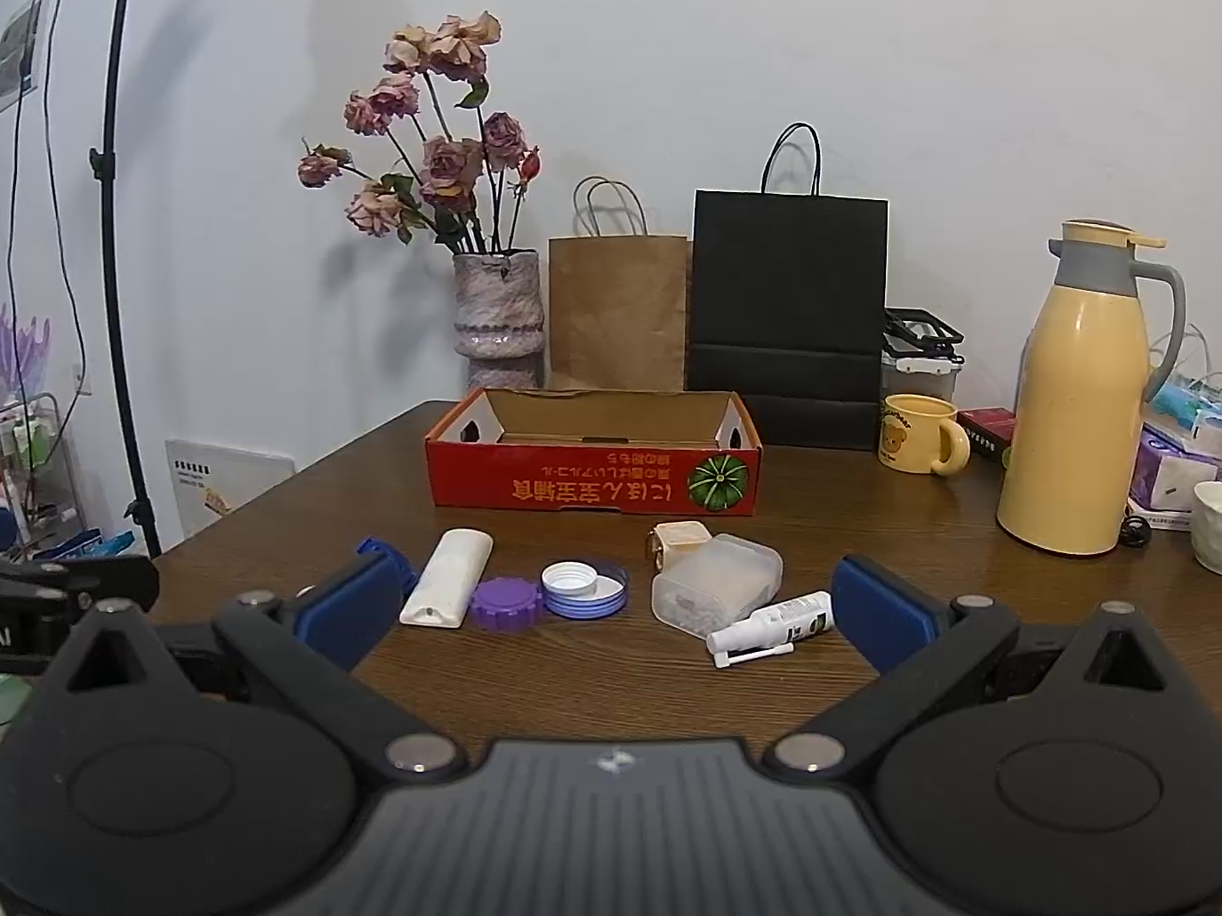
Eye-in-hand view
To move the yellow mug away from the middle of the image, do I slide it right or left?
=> right
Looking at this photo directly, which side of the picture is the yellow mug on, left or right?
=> right
